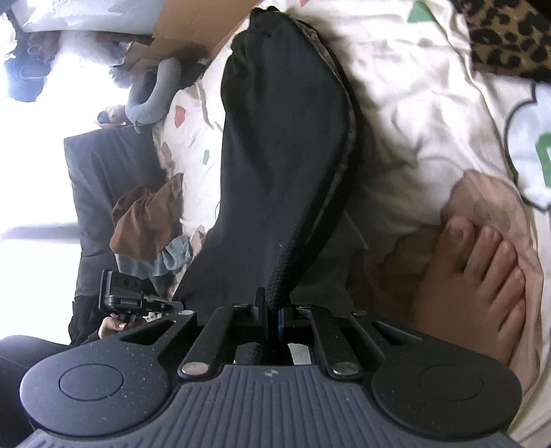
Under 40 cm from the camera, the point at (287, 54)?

Yes

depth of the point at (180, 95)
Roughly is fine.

0.67 m

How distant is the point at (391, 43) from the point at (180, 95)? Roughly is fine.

0.68 m

